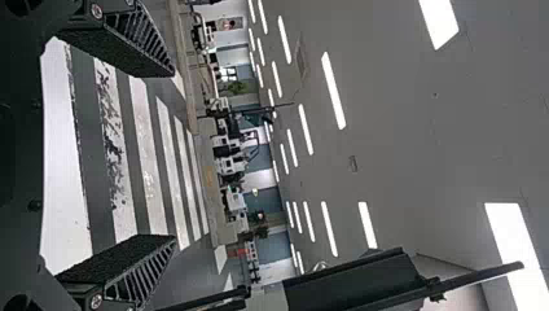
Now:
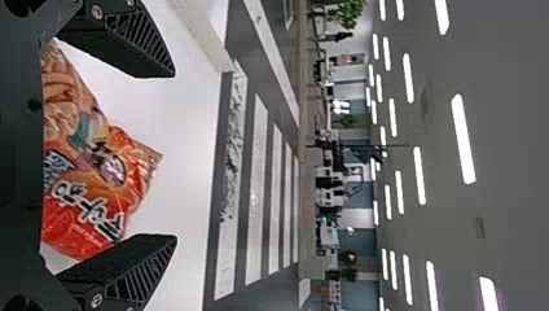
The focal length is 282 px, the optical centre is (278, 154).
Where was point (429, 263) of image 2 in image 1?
[323, 203]
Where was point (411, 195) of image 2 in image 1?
[301, 148]
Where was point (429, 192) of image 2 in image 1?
[315, 143]
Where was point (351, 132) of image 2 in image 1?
[241, 99]
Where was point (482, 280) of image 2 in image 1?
[359, 204]
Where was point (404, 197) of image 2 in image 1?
[296, 151]
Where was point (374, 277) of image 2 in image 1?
[283, 228]
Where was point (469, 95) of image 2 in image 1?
[333, 52]
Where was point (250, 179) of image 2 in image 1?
[139, 159]
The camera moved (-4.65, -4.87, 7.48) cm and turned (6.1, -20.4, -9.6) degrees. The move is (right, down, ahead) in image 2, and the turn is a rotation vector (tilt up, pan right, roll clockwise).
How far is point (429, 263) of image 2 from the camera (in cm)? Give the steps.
In image 1: (323, 203)
Lens distortion: small
With the camera's turn undone = (323, 203) rotated by (-6.1, 20.4, 9.6) degrees = (426, 261)
Shift in x = 426 − 429 = -3 px, too small to triangulate
Depth ≈ 562.0 cm
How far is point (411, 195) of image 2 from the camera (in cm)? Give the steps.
In image 1: (301, 148)
Lens distortion: small
With the camera's turn undone = (301, 148) rotated by (-6.1, 20.4, 9.6) degrees = (408, 193)
Shift in x = 408 − 411 = -3 px, too small to triangulate
Depth ≈ 707.4 cm
